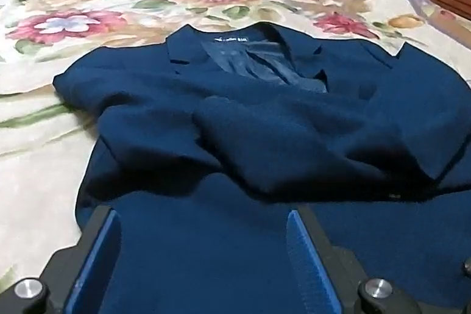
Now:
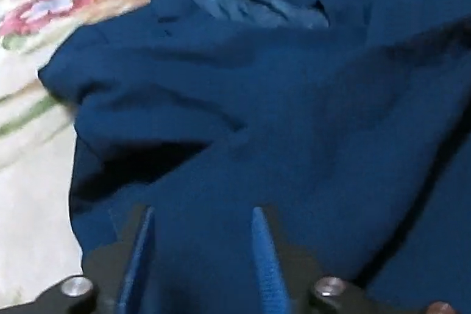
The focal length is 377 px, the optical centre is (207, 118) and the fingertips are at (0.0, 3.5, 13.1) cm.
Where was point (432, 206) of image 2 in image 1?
[401, 246]
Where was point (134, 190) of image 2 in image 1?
[141, 197]
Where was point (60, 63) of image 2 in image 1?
[77, 76]
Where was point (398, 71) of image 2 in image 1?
[390, 139]
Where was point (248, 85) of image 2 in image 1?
[255, 128]
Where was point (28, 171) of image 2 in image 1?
[34, 163]
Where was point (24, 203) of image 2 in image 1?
[27, 191]
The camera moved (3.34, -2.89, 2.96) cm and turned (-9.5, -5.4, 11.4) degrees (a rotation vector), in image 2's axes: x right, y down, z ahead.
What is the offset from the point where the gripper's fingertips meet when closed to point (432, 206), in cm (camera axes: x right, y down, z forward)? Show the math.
Match in image 1: (401, 246)
Lens distortion: significant, but it mostly cancels in the depth
Corrected for the turn = (401, 246) rotated by (9.5, 5.4, -11.4) degrees = (457, 140)
Parallax in y = 140 - 206 = -66 px
Pixels from centre = 140 - 118 = 22 px
Depth = (focal length * move down - pixels from centre * move ahead) / parallax = (377 * (-2.89) - 22 * 2.96) / (-66) = (-1089.53 - 65.12) / (-66) = -1154.65 / (-66) = 17.5 cm
Right of the camera ≈ 12.3 cm
Down from the camera ≈ 4.8 cm
From the fingertips = (right, down, depth) - fingertips = (12.3, 4.8, 17.5) - (0.0, 3.5, 13.1) = (12.3, 1.3, 4.4) cm
Between the fingers? no
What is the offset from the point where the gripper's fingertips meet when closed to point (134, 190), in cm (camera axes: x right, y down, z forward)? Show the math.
Match in image 1: (141, 197)
Lens distortion: small
Corrected for the turn = (141, 197) rotated by (9.5, 5.4, -11.4) degrees = (188, 141)
Parallax in x = 188 - 134 = 54 px
Pixels from centre = 188 - 207 = -19 px
Depth = (focal length * move right - pixels from centre * move ahead) / parallax = (377 * 3.34 - (-19) * 2.96) / 54 = (1259.18 - (-56.24)) / 54 = 1315.42 / 54 = 24.4 cm
Right of the camera ≈ -4.8 cm
Down from the camera ≈ 4.8 cm
From the fingertips = (right, down, depth) - fingertips = (-4.8, 4.8, 24.4) - (0.0, 3.5, 13.1) = (-4.8, 1.3, 11.3) cm
Between the fingers? no
